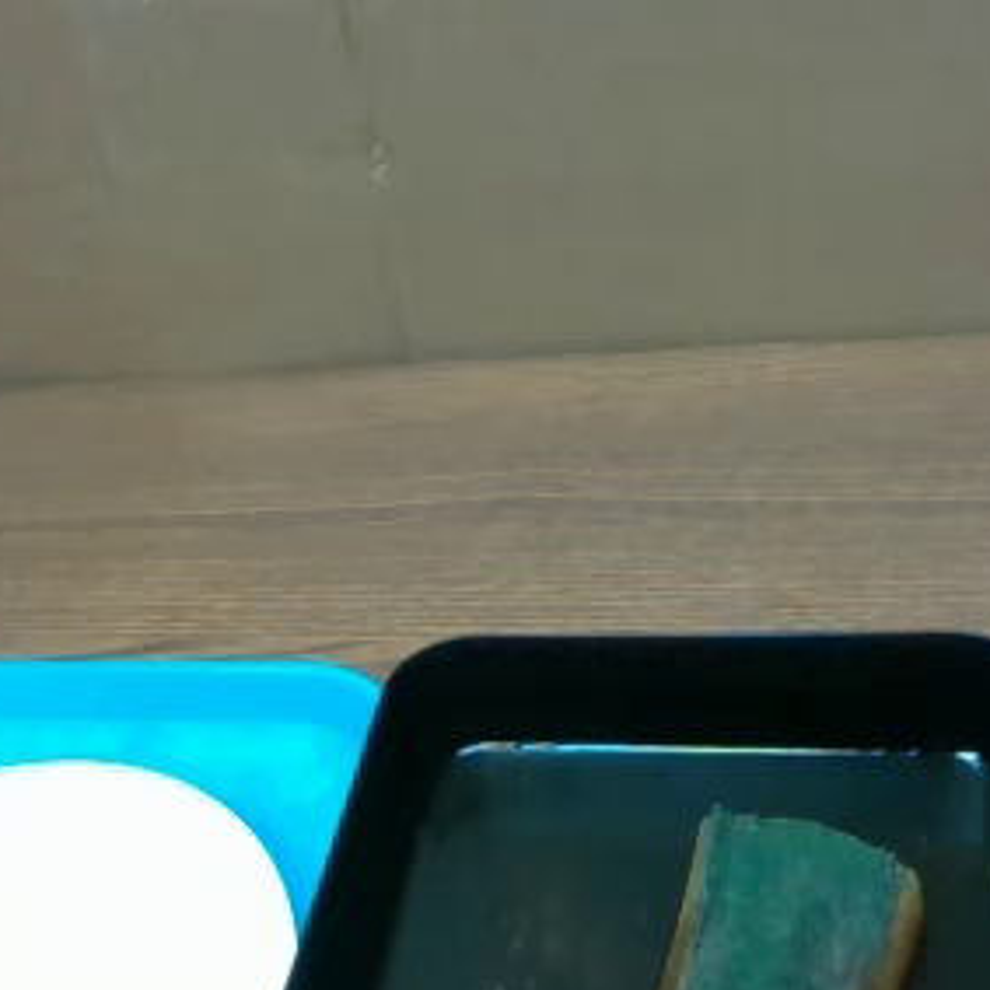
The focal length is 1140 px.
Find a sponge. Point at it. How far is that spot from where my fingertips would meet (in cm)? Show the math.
Where the fingertips would meet: at (466, 814), depth ≈ 9.5 cm
Sponge: at (802, 904), depth ≈ 26.1 cm
Forward = object depth - fingertip depth = 26.1 - 9.5 = 16.6 cm
Right of the fingertips ≈ 7.8 cm
Down from the fingertips ≈ 8.2 cm
Total distance = √(forward² + right² + down²) = √(16.6² + 7.8² + 8.2²) = 20.1 cm
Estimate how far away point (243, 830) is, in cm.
31.5
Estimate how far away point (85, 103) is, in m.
0.61
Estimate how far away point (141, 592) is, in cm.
47.4
